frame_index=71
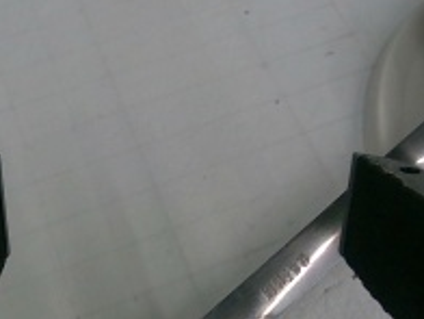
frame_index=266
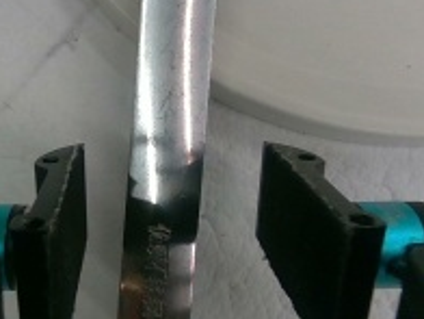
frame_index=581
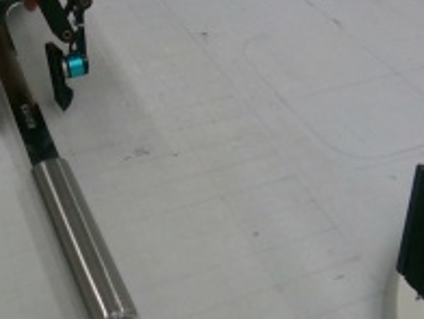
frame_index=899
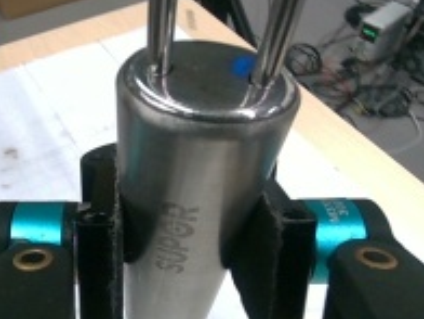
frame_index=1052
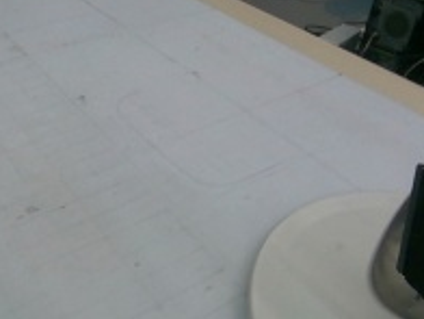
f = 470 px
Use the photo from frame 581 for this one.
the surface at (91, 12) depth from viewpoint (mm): 395
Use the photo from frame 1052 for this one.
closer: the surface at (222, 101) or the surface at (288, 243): surface at (288, 243)
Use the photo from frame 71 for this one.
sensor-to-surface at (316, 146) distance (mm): 219
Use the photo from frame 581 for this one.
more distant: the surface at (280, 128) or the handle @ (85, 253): surface at (280, 128)
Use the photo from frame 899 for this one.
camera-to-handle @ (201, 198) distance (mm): 82
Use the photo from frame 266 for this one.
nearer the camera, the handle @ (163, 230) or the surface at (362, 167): handle @ (163, 230)
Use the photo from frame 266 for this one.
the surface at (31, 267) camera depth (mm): 66
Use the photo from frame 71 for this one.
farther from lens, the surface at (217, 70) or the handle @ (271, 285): surface at (217, 70)
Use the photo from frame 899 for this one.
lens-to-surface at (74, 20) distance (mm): 1957
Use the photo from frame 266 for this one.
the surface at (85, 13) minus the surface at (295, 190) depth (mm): 39
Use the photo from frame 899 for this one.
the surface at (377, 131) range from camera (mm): 1655
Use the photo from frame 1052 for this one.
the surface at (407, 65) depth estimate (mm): 1717
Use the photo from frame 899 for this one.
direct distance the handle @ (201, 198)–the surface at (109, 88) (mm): 615
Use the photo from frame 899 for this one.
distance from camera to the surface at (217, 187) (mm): 80
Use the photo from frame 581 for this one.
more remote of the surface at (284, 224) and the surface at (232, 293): surface at (284, 224)
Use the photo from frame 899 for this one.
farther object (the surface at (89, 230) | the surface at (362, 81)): surface at (362, 81)
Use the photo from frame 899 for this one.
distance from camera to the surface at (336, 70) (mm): 1809
